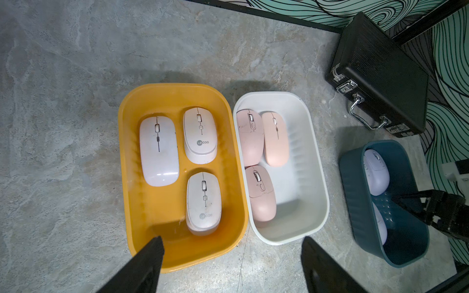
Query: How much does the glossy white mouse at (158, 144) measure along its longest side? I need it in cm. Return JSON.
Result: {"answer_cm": 11.2}
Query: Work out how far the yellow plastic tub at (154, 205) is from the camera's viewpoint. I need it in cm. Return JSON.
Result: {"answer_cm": 27.3}
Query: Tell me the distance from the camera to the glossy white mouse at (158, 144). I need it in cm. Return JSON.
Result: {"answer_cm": 27.2}
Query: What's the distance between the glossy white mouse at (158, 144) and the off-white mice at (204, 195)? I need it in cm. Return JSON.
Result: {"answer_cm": 11.0}
